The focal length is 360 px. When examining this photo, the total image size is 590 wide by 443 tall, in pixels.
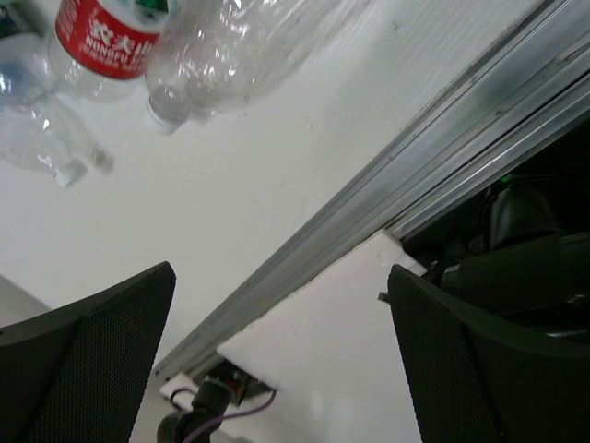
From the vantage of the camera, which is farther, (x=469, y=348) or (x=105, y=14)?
(x=105, y=14)

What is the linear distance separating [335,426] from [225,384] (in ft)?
0.697

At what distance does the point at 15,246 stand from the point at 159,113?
569 mm

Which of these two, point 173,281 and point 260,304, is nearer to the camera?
point 173,281

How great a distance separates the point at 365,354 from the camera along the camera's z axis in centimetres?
45.9

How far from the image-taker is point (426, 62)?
0.731 ft

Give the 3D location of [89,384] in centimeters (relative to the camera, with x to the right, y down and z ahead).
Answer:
(-5.1, 3.9, 8.9)

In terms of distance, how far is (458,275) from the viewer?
176mm

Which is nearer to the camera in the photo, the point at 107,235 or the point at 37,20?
the point at 37,20

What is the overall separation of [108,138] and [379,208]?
11.21 inches

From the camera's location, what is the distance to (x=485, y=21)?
0.653 feet

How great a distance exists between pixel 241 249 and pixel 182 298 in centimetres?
19.2

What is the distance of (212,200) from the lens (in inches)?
14.89

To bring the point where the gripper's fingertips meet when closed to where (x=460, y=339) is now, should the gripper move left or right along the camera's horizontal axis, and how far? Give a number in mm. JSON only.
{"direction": "right", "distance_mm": 45}

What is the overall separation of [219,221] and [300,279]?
0.111 meters

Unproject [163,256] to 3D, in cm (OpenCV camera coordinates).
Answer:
(-17.8, 3.9, 48.6)

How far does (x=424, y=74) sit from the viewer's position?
22.7 cm

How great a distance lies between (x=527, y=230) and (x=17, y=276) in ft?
2.996

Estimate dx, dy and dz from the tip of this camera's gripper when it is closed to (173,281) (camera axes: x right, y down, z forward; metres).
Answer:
(-0.044, 0.006, 0.001)

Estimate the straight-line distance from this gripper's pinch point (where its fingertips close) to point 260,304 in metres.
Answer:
0.343

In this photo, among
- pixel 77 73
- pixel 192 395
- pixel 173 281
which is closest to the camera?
pixel 173 281

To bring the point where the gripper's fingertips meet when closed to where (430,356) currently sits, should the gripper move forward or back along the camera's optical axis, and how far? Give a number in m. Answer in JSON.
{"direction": "back", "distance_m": 0.048}

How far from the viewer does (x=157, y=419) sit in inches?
34.42

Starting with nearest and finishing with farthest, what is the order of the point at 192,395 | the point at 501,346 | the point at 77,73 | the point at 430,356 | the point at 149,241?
the point at 501,346
the point at 430,356
the point at 77,73
the point at 149,241
the point at 192,395

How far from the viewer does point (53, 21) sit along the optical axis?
30.3 centimetres

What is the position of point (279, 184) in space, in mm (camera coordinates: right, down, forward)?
(-14, -39, 330)

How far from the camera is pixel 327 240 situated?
1.169ft
